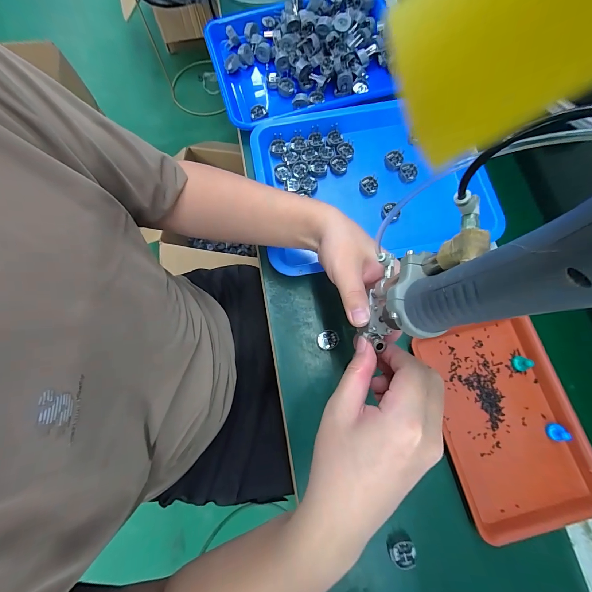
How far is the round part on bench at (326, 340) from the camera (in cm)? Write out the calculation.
Edge pixels: (316, 340), (339, 340)
True size ~ 3.1 cm
Size in the image = 339 - 316 = 23 px
Focal length ~ 290 px
Depth = focal length * true size / size in the image = 290 * 3.1 / 23 = 39.1 cm
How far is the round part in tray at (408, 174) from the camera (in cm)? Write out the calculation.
Edge pixels: (408, 162), (408, 183)
True size ~ 3.2 cm
Size in the image = 183 - 162 = 21 px
Depth = focal length * true size / size in the image = 290 * 3.2 / 21 = 44.2 cm
